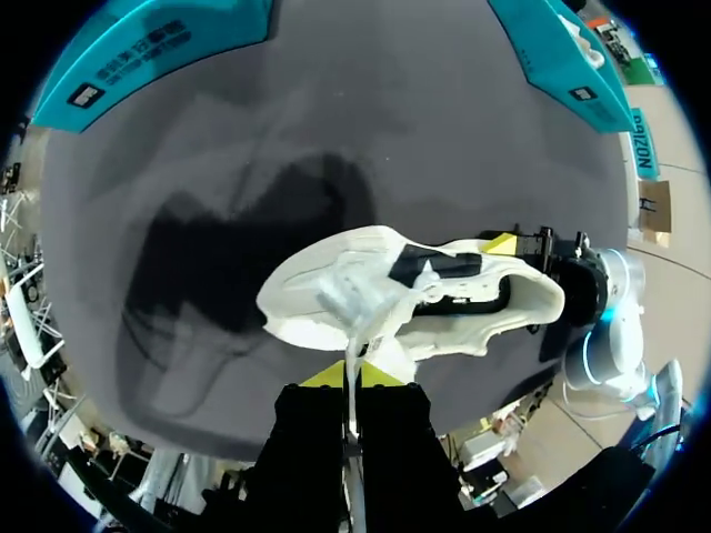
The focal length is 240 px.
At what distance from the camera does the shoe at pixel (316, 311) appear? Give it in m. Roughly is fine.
approx. 0.19 m

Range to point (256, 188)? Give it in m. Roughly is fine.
approx. 0.21 m

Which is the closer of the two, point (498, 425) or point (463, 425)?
point (463, 425)

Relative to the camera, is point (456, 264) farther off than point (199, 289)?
no

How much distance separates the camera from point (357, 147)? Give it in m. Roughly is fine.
approx. 0.21 m

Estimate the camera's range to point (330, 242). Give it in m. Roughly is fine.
approx. 0.22 m

